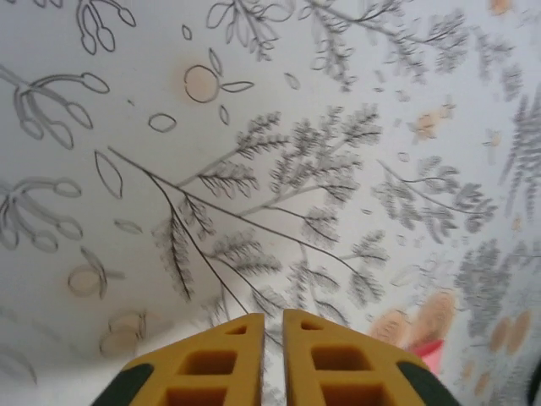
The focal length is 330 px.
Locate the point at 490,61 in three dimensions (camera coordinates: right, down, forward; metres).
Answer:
(0.103, -0.065, 0.151)

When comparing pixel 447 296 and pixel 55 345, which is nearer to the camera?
pixel 55 345

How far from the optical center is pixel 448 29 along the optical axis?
0.425ft

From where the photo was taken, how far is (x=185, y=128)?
0.083 metres

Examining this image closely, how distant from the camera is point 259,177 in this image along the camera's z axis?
0.322 feet

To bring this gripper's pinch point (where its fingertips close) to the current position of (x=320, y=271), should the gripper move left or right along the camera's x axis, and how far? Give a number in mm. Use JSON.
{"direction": "right", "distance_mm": 18}

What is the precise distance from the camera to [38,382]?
0.256ft

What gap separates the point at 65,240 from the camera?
7.4 cm

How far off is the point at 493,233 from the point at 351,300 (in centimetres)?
11.9

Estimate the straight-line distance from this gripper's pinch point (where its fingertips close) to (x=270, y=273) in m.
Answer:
0.020

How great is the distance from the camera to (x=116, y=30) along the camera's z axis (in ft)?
0.230

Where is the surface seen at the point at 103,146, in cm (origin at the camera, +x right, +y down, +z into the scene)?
(-3.6, -1.3, 7.4)

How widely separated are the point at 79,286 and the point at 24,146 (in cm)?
3.3

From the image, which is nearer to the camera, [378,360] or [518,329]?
[378,360]

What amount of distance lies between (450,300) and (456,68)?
123 millimetres

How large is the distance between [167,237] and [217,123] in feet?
0.107

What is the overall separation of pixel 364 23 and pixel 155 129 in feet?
0.248

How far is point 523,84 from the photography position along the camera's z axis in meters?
0.173

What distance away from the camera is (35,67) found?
64mm

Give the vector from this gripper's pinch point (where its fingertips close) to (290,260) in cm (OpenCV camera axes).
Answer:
(0.6, -1.6, 1.9)

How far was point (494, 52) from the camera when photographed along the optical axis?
15.1 cm

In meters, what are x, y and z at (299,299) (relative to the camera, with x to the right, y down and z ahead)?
(0.012, 0.035, 0.119)

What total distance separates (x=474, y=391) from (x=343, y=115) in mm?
248

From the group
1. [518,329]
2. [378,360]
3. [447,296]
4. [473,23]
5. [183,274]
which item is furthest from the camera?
[518,329]

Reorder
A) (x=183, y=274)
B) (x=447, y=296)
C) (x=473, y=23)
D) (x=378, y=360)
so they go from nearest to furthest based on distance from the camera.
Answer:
(x=378, y=360) < (x=183, y=274) < (x=473, y=23) < (x=447, y=296)

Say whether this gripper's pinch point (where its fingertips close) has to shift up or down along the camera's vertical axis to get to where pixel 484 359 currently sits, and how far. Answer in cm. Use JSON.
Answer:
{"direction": "down", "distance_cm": 7.8}

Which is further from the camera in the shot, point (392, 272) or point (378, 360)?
point (392, 272)
